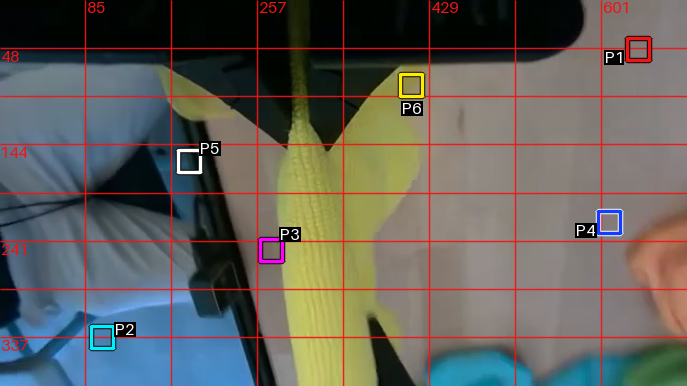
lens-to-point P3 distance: 38 centimetres
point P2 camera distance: 169 centimetres
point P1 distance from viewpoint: 26 centimetres
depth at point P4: 32 centimetres
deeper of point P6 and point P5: point P5
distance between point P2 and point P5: 184 centimetres
